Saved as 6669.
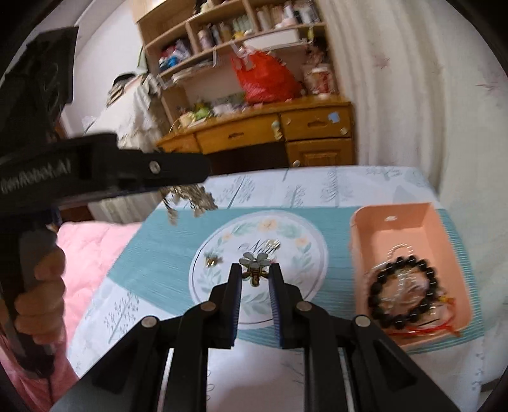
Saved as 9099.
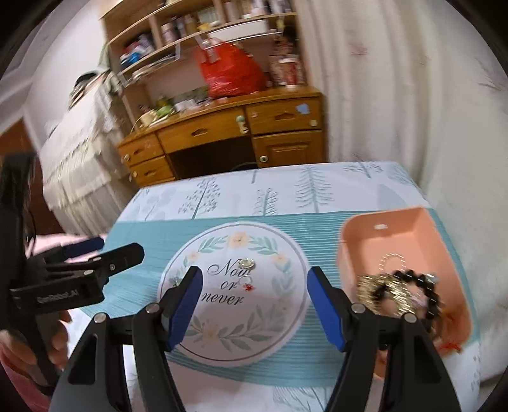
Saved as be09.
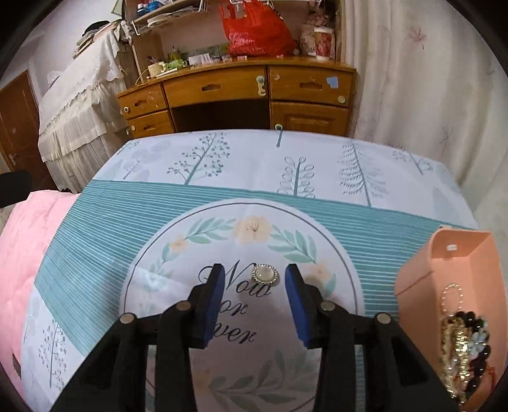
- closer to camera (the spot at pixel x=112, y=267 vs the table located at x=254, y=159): spot at pixel x=112, y=267
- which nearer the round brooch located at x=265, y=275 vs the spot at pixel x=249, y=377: spot at pixel x=249, y=377
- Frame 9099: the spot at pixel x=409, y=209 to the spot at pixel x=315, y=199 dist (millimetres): 149
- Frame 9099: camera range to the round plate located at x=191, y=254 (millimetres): 274
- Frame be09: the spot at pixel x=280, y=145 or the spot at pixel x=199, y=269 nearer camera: spot at pixel x=199, y=269
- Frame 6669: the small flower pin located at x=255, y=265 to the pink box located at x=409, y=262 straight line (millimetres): 183
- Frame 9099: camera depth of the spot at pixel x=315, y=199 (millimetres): 299
